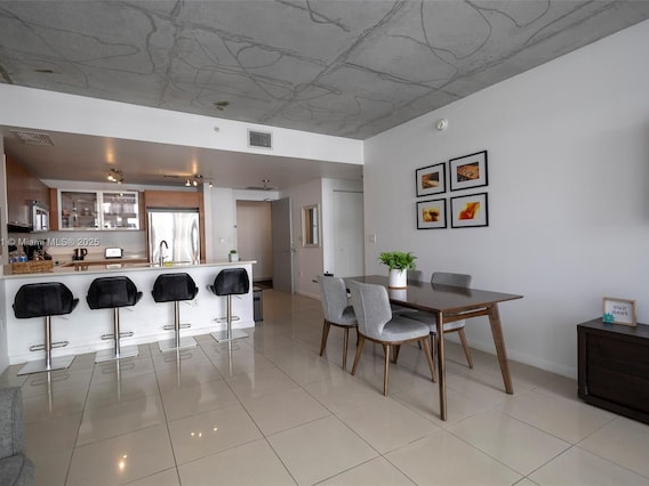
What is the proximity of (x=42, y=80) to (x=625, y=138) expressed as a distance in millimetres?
4769

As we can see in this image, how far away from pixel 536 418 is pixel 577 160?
6.59ft

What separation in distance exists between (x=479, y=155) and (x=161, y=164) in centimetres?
416

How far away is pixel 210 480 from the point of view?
1.68 metres

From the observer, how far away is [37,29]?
88.3 inches

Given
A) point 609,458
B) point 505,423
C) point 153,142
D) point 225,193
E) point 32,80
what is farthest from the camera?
point 225,193

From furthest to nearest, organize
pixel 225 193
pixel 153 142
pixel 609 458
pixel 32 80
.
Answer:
pixel 225 193
pixel 153 142
pixel 32 80
pixel 609 458

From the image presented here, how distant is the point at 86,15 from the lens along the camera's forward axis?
6.95ft

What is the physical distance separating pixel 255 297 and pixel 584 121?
13.5 ft

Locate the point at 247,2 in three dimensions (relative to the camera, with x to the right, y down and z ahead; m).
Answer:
(-0.48, -1.48, 2.06)

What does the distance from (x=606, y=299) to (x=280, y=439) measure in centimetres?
249

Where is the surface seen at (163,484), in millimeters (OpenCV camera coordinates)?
(-802, 1206, 1662)

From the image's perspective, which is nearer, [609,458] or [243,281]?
[609,458]

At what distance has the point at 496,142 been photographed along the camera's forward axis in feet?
10.9

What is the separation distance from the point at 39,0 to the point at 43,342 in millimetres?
3118

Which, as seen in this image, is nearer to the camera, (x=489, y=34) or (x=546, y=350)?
(x=489, y=34)

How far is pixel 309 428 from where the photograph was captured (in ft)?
7.06

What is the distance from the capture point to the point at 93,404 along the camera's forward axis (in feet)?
8.18

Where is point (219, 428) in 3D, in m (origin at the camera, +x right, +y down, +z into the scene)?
(-0.68, 1.20, 2.15)

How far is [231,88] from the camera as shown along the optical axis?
3.22 meters

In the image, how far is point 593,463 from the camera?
179 cm

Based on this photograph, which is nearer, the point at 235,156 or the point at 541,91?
the point at 541,91

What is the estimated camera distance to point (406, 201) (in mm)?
4367
